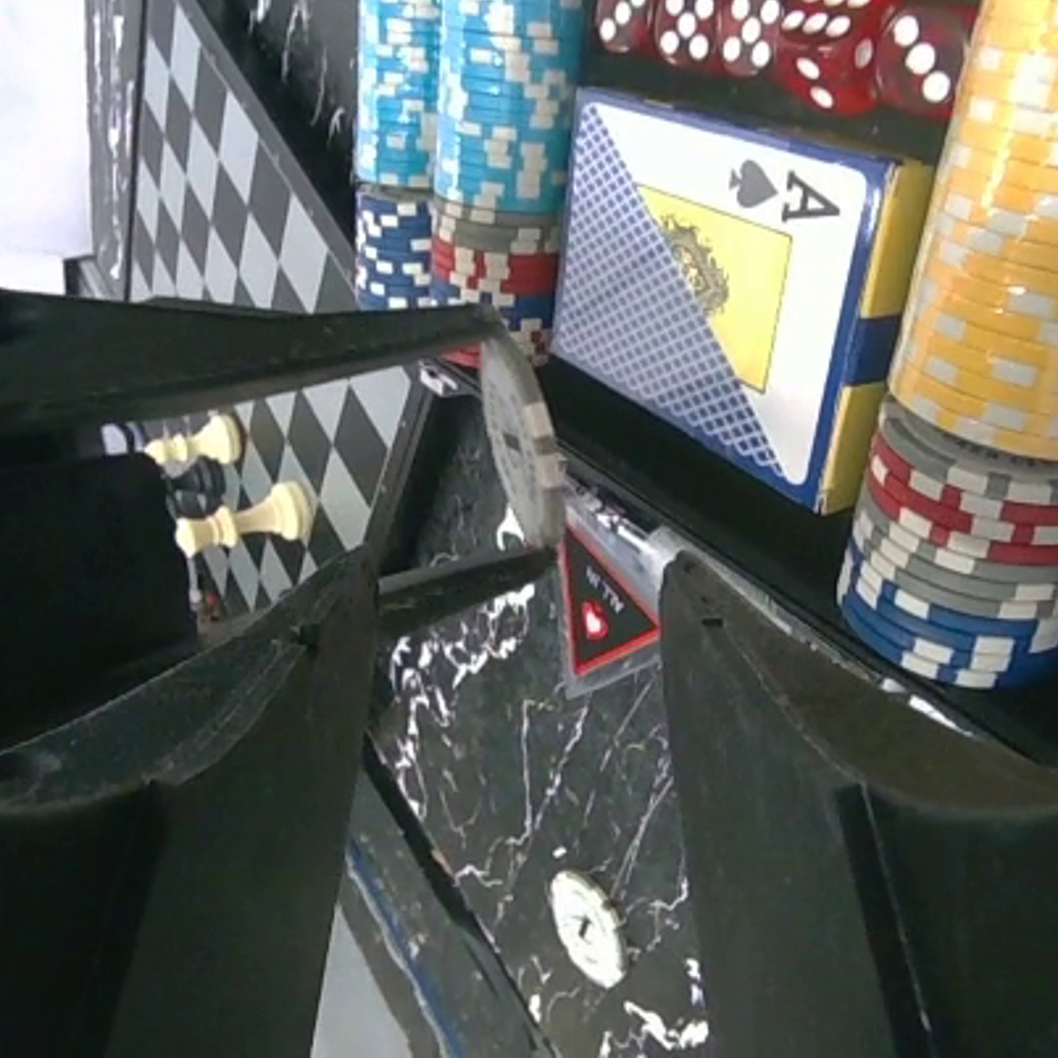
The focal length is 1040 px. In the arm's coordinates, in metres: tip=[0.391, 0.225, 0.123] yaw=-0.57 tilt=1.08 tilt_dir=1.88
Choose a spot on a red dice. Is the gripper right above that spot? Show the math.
Red dice: at (925, 43)
Spot straight below the gripper: (846, 484)
Gap right in the picture ≈ 0.006 m
Gap up in the picture ≈ 0.076 m
Picture right, in the arm's axes = (cos(yaw), sin(yaw)) = (cos(-0.57), sin(-0.57)) = (0.842, -0.540)
Picture up, in the arm's axes = (-sin(yaw), cos(yaw)) = (0.540, 0.842)
Move = gap right * picture right + gap up * picture up = 0.006 * (0.842, -0.540) + 0.076 * (0.540, 0.842) = (0.046, 0.061) m
New position = tip + move = (0.391, 0.225) + (0.046, 0.061) = (0.437, 0.286) m
Length of the move = sqrt(0.046^2 + 0.061^2) = 0.076 m
Lined up (within 0.02 m)? 0.076 >= 0.02, so no
